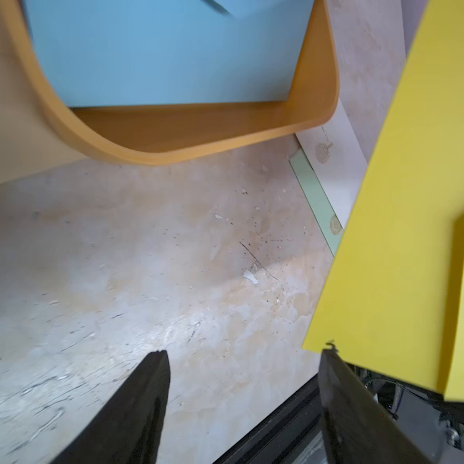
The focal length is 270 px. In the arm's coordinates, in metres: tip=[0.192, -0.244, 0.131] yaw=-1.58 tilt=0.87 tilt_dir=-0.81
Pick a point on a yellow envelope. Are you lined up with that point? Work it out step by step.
Yellow envelope: at (432, 194)
Spot straight below the gripper: (126, 305)
Offset right in the image ≈ 0.086 m
Offset up in the image ≈ 0.063 m
Image right, in the arm's axes = (cos(yaw), sin(yaw)) = (cos(-1.58), sin(-1.58)) = (-0.009, -1.000)
Image up, in the arm's axes = (-sin(yaw), cos(yaw)) = (1.000, -0.009)
Move = offset right * image right + offset up * image up = 0.086 * (-0.009, -1.000) + 0.063 * (1.000, -0.009) = (0.062, -0.087) m
Goal = tip + move = (0.192, -0.244) + (0.062, -0.087) = (0.254, -0.331) m
Distance to move = sqrt(0.062^2 + (-0.087)^2) = 0.107 m
Lined up (within 0.02 m)? 0.107 >= 0.02, so no
